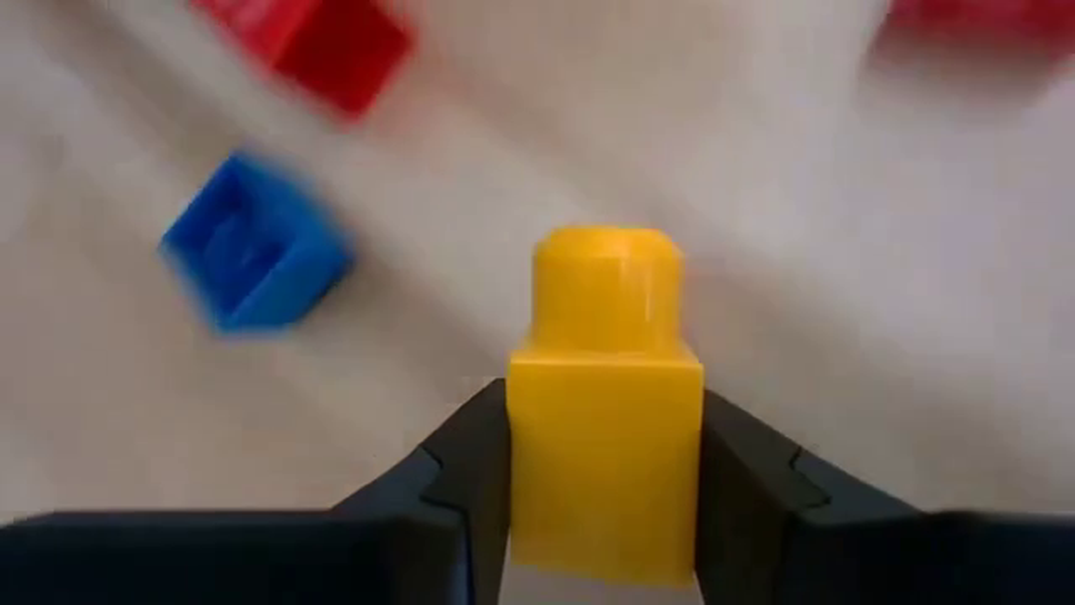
A rangefinder aimed at the small yellow plastic single-stud block seen at x=607, y=368 accidentally measured the red block seen at x=330, y=42 instead. Is the resulting reading for the small yellow plastic single-stud block seen at x=607, y=368 too low or too high? Answer: Too high
Looking at a see-through print of this image from behind, is the small yellow plastic single-stud block seen at x=607, y=368 to the right or left of the blue block seen at x=252, y=244? Answer: Left
Viewing this photo on a small screen that starts at the top and scrolls down, which of the red block seen at x=330, y=42 or the blue block seen at x=252, y=244 comes into view last? Answer: The blue block
If image x increased to the left instead, would the x of the small yellow plastic single-stud block seen at x=607, y=368 minus the x of the red block seen at x=330, y=42 be negative or positive? Answer: Negative
Dragging both straight at the camera, does the blue block seen at x=252, y=244 reach it before the small yellow plastic single-stud block seen at x=607, y=368? Answer: No
